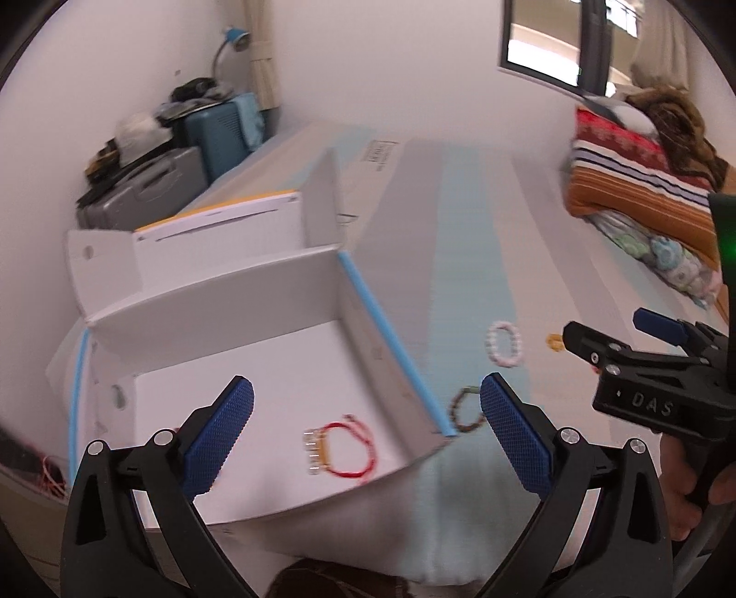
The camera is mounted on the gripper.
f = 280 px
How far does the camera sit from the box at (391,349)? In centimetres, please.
22.9 cm
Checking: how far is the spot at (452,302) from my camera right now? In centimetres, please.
42.3 cm
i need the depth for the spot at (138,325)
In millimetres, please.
249 mm
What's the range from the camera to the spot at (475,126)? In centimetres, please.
95.4 cm
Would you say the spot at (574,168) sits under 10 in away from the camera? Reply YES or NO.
NO
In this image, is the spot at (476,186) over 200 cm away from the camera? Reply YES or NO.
NO
